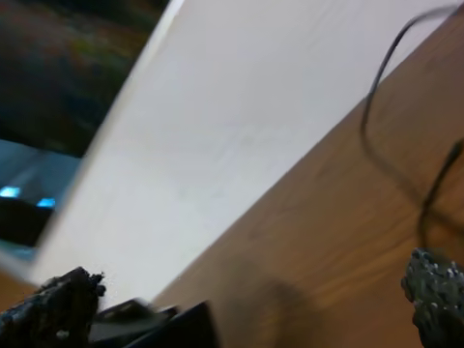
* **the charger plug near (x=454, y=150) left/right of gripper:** right
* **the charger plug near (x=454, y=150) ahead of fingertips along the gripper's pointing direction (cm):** 24
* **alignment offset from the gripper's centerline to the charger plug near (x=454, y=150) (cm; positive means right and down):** (23, 4)
